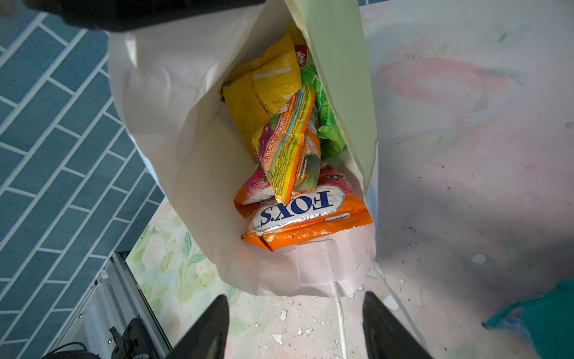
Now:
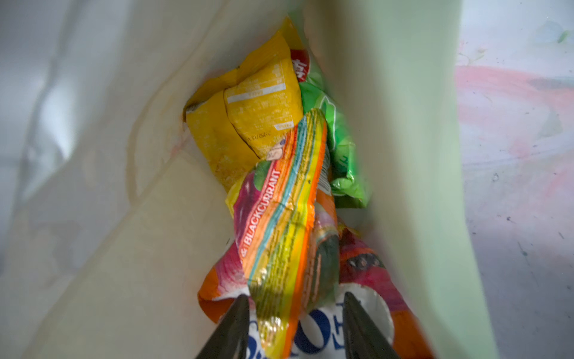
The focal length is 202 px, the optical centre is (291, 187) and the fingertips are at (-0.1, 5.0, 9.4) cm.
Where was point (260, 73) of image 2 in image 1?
[274, 60]
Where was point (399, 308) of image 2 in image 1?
[349, 192]
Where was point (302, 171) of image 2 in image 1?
[299, 117]
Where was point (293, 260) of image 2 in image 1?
[292, 158]
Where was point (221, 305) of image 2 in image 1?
[249, 207]
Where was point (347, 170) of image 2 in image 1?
[326, 121]
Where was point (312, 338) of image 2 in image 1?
[301, 207]
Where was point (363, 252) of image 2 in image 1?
[336, 173]
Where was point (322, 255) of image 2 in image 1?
[308, 160]
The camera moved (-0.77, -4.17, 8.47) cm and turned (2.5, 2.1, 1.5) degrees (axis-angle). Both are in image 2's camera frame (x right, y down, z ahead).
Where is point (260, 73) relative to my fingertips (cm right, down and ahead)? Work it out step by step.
Same point in image 1: (274, 60)
Lens distortion: small
Without the rotation = (274, 60) rotated by (-2.5, -2.1, -1.5) degrees = (264, 72)
Parallax in x = 264 - 260 = 4 px, too small to triangulate
Estimated depth ≈ 14.1 cm
Right of the camera ≈ -2.2 cm
Down from the camera ≈ -7.5 cm
Offset = (right, down, depth) - fingertips = (-2.2, -7.5, 14.1) - (-0.1, 5.0, 9.4) = (-2.1, -12.5, 4.7) cm
Between the fingers? no
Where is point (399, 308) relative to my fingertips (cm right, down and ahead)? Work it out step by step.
Same point in image 1: (349, 192)
Lens distortion: small, but non-square pixels can throw off triangulation
Estimated depth ≈ 9.6 cm
Right of the camera ≈ 5.1 cm
Down from the camera ≈ 5.3 cm
Offset = (right, down, depth) - fingertips = (5.1, 5.3, 9.6) - (-0.1, 5.0, 9.4) = (5.2, 0.3, 0.2) cm
Between the fingers? no
